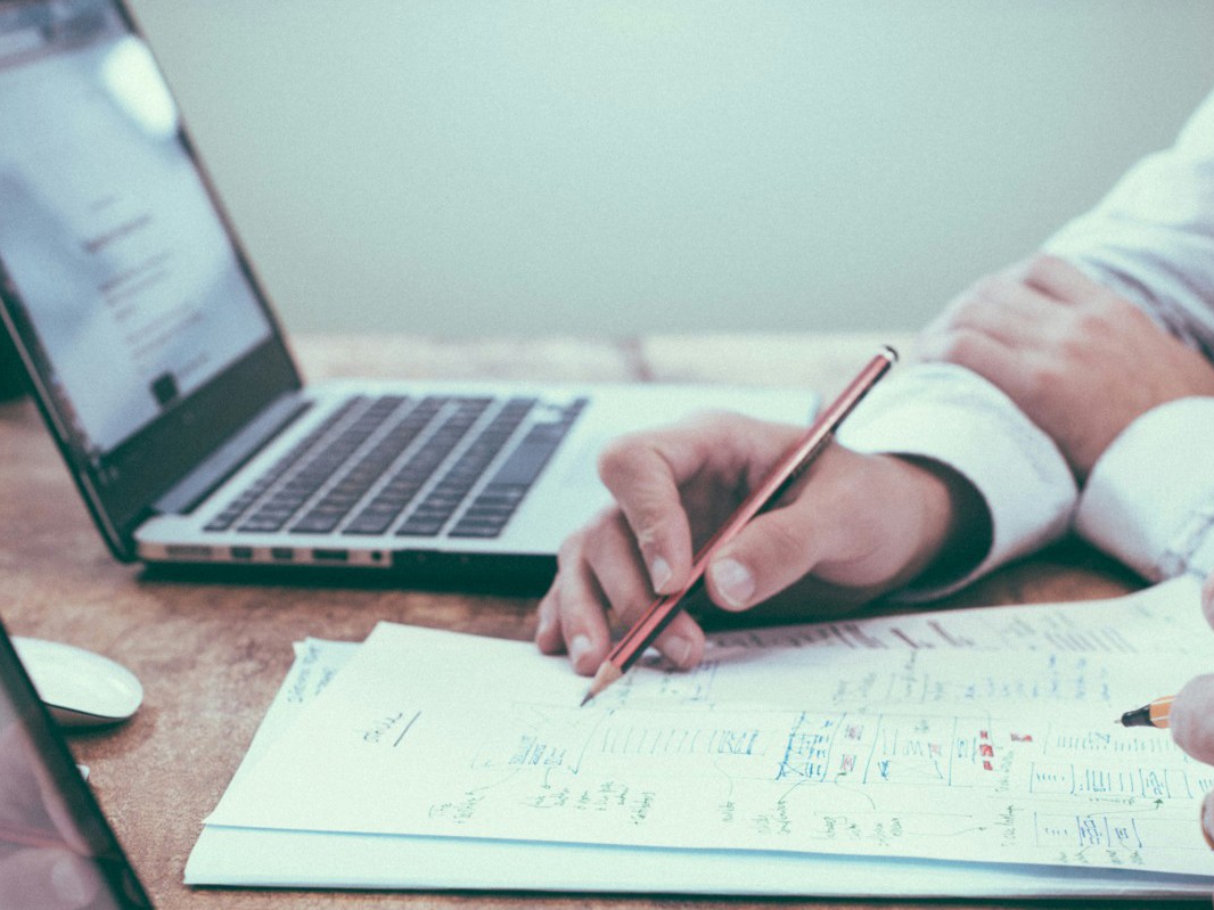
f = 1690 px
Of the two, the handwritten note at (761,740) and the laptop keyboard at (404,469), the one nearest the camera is the handwritten note.
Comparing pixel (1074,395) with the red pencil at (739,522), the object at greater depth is pixel (1074,395).
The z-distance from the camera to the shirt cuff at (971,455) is 60.7 centimeters.
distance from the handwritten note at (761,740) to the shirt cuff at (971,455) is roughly 18.4 centimeters
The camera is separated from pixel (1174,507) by 59.8 centimeters.
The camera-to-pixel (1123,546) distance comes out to 61.3 centimeters.
